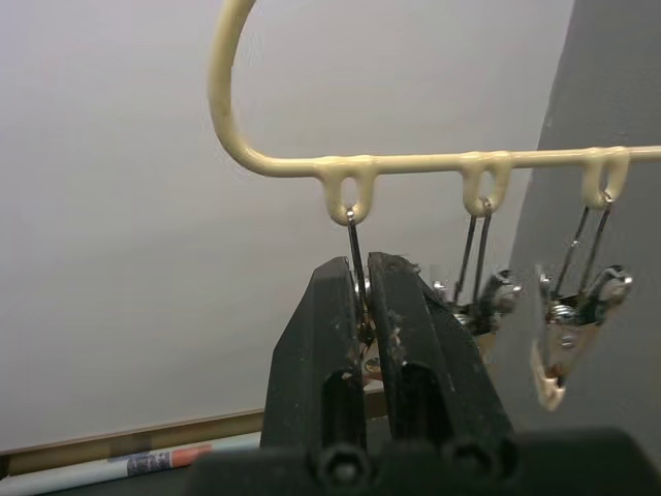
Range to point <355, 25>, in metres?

That's 0.707 metres.

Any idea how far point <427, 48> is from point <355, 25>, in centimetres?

It's about 14.2 centimetres.

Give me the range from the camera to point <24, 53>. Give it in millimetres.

Roughly 597 millimetres.

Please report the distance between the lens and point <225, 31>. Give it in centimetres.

9.9 centimetres from the camera.

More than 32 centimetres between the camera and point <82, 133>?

Yes

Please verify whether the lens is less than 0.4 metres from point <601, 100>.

No

